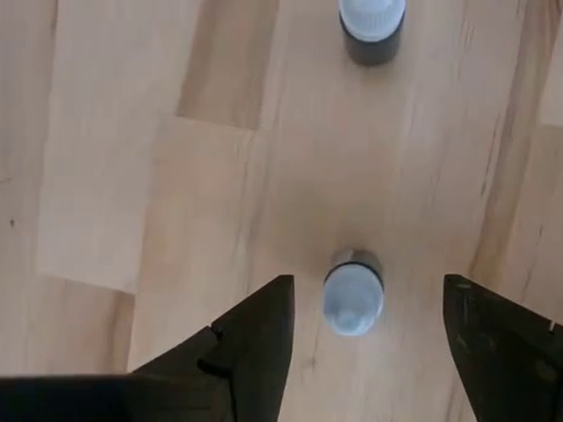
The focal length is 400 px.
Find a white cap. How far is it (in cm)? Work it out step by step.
Position in the image: (373, 30)
Opposite edges: (342, 21), (400, 21)
Size in pixels = 400 - 342 = 58 px
True size ≈ 1.5 cm
Distance = focal length * true size / size in pixels = 400 * 1.5 / 58 = 10.3 cm
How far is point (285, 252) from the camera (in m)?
0.15
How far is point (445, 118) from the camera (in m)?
0.14
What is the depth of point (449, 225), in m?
0.14
